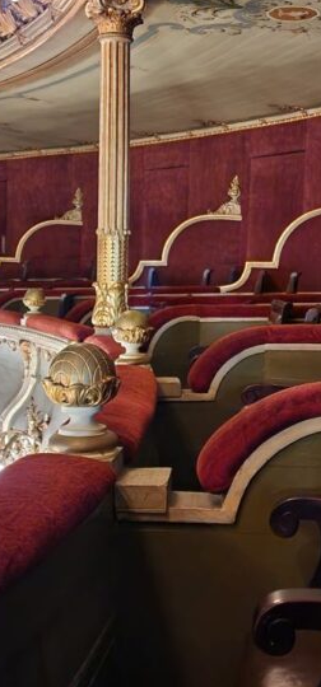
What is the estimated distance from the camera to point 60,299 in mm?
8297

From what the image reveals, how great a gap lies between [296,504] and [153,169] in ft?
33.9

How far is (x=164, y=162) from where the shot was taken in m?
11.3

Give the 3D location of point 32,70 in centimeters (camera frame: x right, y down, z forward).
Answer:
(-126, -271, 717)

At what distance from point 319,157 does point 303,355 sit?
650cm

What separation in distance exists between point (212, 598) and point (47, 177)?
1195 cm

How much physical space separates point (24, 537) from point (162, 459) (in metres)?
2.03

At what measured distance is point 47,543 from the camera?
3.80 feet

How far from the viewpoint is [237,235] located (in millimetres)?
10608

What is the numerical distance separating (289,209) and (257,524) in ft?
27.9

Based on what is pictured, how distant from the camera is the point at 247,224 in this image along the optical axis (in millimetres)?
10372

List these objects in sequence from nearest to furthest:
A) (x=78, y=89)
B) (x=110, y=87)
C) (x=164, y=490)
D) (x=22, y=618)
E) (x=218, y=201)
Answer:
(x=22, y=618) → (x=164, y=490) → (x=110, y=87) → (x=78, y=89) → (x=218, y=201)

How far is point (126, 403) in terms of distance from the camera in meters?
2.33

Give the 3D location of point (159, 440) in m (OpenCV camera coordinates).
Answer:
(0.00, 0.41, 3.08)

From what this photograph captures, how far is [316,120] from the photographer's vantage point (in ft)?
30.2

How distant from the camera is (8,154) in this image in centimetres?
1330

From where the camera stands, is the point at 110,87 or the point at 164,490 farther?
the point at 110,87

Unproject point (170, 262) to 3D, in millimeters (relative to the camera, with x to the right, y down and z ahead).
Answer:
(155, -1273, 11368)

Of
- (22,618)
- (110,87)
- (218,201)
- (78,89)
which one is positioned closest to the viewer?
(22,618)

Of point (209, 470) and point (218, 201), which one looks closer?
point (209, 470)

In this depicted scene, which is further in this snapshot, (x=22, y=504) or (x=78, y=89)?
(x=78, y=89)

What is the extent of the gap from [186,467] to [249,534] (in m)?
1.42

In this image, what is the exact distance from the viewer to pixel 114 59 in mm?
5010
